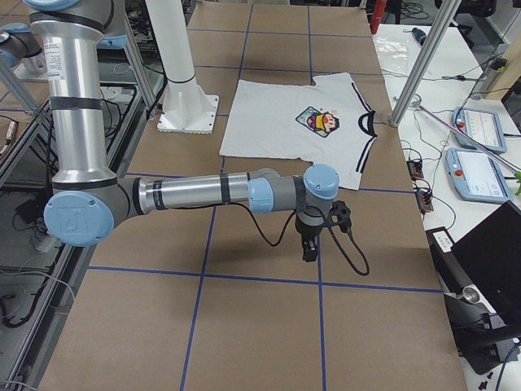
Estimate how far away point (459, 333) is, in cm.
100.0
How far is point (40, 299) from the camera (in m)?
1.69
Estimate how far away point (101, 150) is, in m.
0.60
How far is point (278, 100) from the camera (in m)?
1.55
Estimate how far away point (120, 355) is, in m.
0.89
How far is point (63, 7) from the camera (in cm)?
50.1
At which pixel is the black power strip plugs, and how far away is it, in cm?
(424, 198), 129.2 cm
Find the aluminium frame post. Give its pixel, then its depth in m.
(447, 14), 1.013 m
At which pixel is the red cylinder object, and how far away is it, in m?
(378, 13), 2.020 m
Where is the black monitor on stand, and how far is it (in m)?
(483, 316), 0.994 m
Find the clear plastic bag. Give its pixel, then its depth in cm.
(396, 55), 197.1 cm
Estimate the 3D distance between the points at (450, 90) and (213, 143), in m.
1.45
